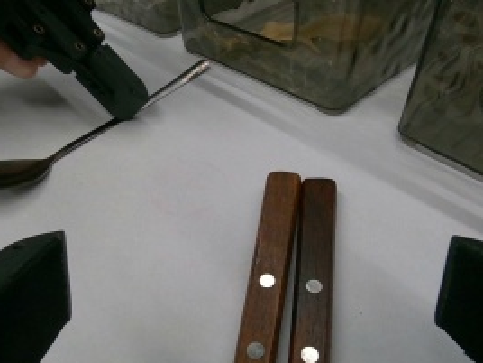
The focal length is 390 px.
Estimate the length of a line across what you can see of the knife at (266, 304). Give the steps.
Physical size ≈ 1.3 cm
Edges: (245, 301), (281, 306)
Size in the image = √((281 - 245)² + (306 - 301)²) = 36 px
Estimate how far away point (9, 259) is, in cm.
7.8
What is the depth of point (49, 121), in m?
0.26
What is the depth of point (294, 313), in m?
0.14
